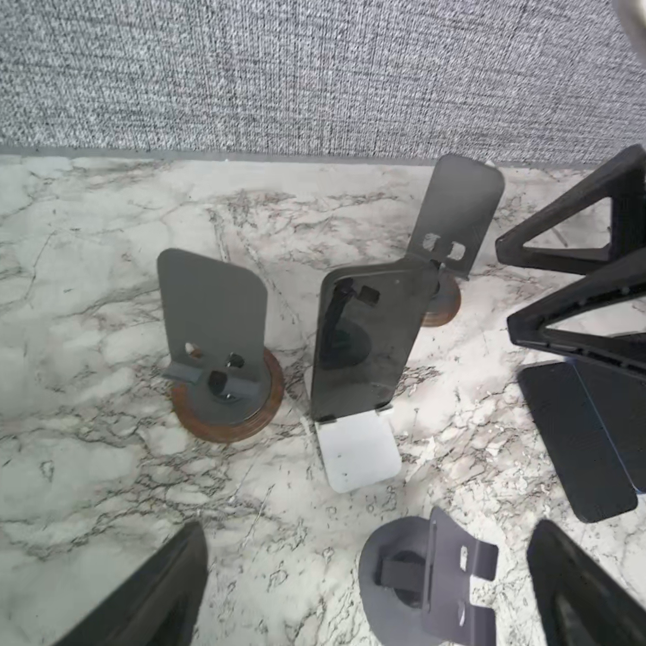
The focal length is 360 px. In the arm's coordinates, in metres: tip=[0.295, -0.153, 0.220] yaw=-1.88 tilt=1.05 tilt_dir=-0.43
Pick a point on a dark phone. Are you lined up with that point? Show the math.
Dark phone: at (366, 338)
Where the gripper would land if it went straight down: (301, 572)
Offset right in the image ≈ 0.022 m
Offset up in the image ≈ 0.118 m
Image right, in the arm's axes = (cos(yaw), sin(yaw)) = (cos(-1.88), sin(-1.88)) = (-0.304, -0.953)
Image up, in the arm's axes = (-sin(yaw), cos(yaw)) = (0.953, -0.304)
Move = offset right · image right + offset up · image up = 0.022 · (-0.304, -0.953) + 0.118 · (0.953, -0.304) = (0.106, -0.057) m
Target = tip + move = (0.295, -0.153) + (0.106, -0.057) = (0.401, -0.210) m
Length of the move = √(0.106² + (-0.057)²) = 0.120 m
Lined up (within 0.02 m)? 0.120 ≥ 0.02, so no
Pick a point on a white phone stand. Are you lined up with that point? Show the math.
White phone stand: at (359, 451)
Where the gripper would land if it went straight down: (301, 572)
Offset right in the image ≈ 0.042 m
Offset up in the image ≈ 0.084 m
Image right, in the arm's axes = (cos(yaw), sin(yaw)) = (cos(-1.88), sin(-1.88)) = (-0.304, -0.953)
Image up, in the arm's axes = (-sin(yaw), cos(yaw)) = (0.953, -0.304)
Move = offset right · image right + offset up · image up = 0.042 · (-0.304, -0.953) + 0.084 · (0.953, -0.304) = (0.067, -0.066) m
Target = tip + move = (0.295, -0.153) + (0.067, -0.066) = (0.362, -0.219) m
Length of the move = √(0.067² + (-0.066)²) = 0.094 m
Lined up (within 0.02 m)? 0.094 ≥ 0.02, so no
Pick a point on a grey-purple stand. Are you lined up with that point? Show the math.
Grey-purple stand: at (427, 587)
Where the gripper would land if it went straight down: (301, 572)
Offset right in the image ≈ 0.057 m
Offset up in the image ≈ -0.009 m
Image right, in the arm's axes = (cos(yaw), sin(yaw)) = (cos(-1.88), sin(-1.88)) = (-0.304, -0.953)
Image up, in the arm's axes = (-sin(yaw), cos(yaw)) = (0.953, -0.304)
Move = offset right · image right + offset up · image up = 0.057 · (-0.304, -0.953) + (-0.009) · (0.953, -0.304) = (-0.026, -0.052) m
Target = tip + move = (0.295, -0.153) + (-0.026, -0.052) = (0.269, -0.205) m
Length of the move = √((-0.026)² + (-0.052)²) = 0.058 m
Lined up (within 0.02 m)? 0.058 ≥ 0.02, so no
